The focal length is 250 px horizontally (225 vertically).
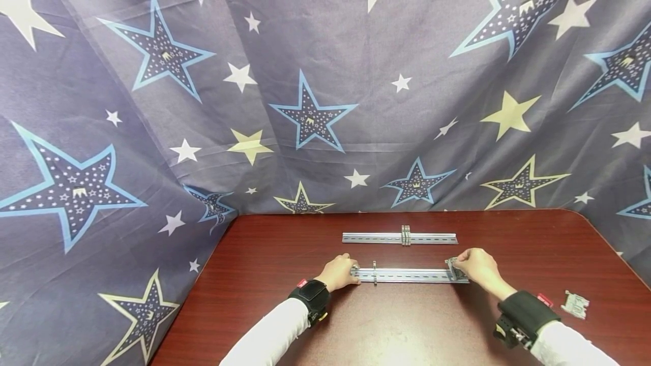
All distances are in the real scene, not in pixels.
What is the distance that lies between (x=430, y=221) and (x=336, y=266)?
1.101 ft

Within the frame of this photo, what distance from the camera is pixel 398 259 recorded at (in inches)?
24.39

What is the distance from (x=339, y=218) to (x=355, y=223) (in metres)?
0.057

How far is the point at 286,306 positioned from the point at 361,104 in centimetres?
42.5

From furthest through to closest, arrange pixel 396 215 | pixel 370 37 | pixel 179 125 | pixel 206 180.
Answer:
pixel 396 215 > pixel 206 180 > pixel 179 125 > pixel 370 37

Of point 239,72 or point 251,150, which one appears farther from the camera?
point 251,150

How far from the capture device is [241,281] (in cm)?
62.7

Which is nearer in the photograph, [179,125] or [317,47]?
[317,47]

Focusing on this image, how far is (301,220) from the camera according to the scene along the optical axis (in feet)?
2.557

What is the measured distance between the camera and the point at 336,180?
0.633m

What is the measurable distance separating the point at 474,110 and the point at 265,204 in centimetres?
62.9

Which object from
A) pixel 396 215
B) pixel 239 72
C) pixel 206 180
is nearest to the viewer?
pixel 239 72

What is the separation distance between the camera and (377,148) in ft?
1.759

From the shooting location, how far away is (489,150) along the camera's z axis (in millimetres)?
561

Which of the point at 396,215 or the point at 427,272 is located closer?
the point at 427,272

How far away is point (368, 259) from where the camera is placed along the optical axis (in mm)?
625

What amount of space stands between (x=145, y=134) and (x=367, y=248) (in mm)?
595

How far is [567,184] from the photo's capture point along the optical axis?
611 millimetres

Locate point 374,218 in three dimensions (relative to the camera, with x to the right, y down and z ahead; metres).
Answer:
(0.112, 0.118, 0.748)

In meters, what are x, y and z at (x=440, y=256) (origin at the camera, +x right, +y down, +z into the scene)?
(0.255, 0.200, 0.610)

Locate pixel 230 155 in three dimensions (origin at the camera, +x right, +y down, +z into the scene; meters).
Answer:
(-0.273, -0.079, 0.636)

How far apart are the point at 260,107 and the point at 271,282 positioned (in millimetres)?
464

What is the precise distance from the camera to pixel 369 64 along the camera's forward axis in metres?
0.436
